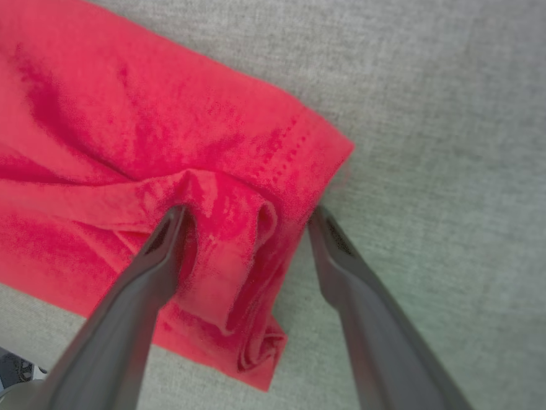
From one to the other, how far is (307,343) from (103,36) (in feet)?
0.429

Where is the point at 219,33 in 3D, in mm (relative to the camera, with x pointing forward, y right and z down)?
(99, -18, -57)

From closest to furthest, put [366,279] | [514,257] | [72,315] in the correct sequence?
[366,279] → [514,257] → [72,315]

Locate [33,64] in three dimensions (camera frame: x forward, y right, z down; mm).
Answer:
(100, -88, -51)

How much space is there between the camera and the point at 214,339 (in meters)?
0.108

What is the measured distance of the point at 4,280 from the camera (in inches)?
5.18

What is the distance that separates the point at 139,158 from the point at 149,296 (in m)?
0.053

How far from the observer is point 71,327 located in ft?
0.446

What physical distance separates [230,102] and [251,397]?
0.382 feet

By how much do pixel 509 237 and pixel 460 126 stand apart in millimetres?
37

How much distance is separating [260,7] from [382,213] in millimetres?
77

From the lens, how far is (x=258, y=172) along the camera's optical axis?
0.321ft

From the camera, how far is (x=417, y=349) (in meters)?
0.065

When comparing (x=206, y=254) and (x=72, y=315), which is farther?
(x=72, y=315)

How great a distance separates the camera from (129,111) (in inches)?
3.96

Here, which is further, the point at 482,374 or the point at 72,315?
the point at 72,315

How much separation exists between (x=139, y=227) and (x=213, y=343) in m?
0.050

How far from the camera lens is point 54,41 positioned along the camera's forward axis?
9.7 cm

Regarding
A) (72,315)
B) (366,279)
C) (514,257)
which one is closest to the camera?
(366,279)

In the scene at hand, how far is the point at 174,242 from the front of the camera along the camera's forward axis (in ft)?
0.281

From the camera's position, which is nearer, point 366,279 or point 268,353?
point 366,279

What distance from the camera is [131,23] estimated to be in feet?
0.317

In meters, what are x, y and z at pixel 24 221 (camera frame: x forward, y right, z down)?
(0.121, -0.108, 0.007)
